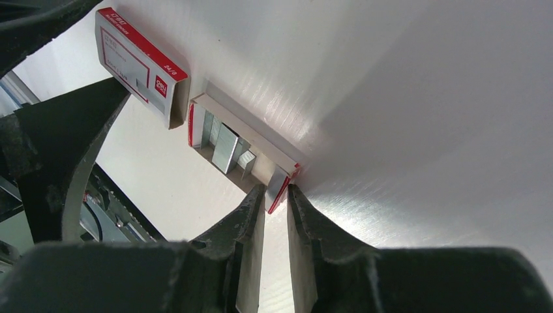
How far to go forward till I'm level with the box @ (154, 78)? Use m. roughly 0.050 m
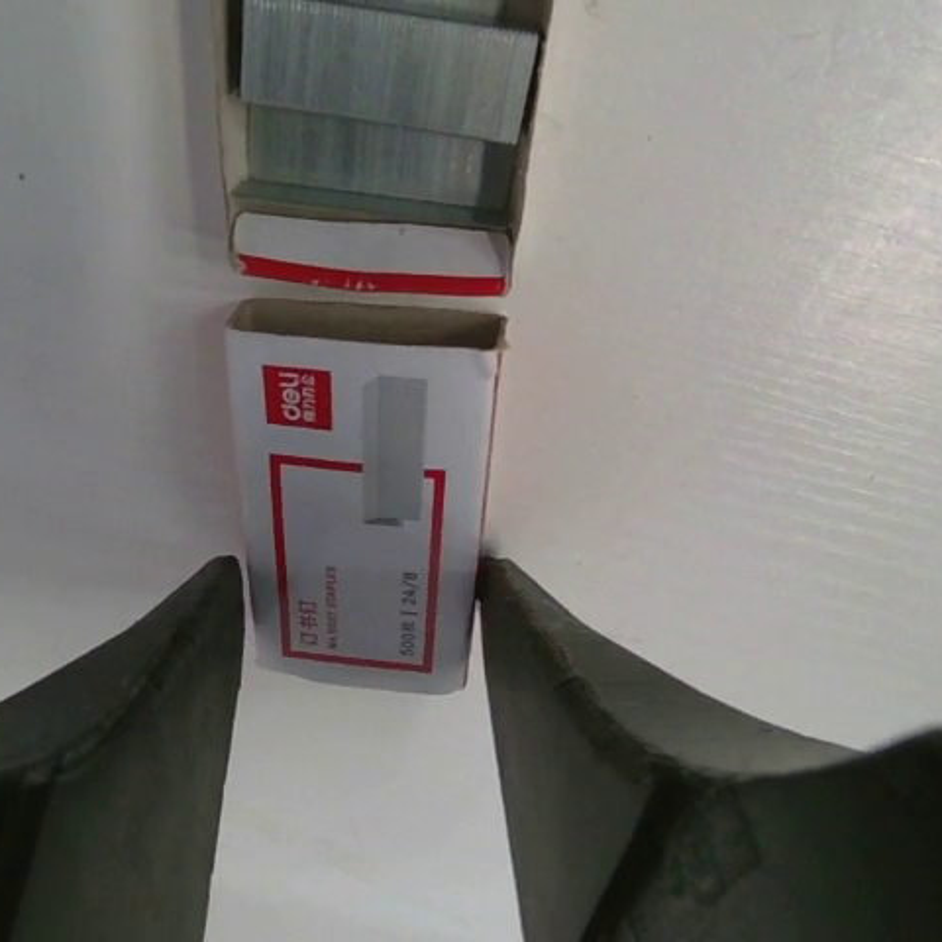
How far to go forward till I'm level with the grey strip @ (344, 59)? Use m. roughly 0.020 m
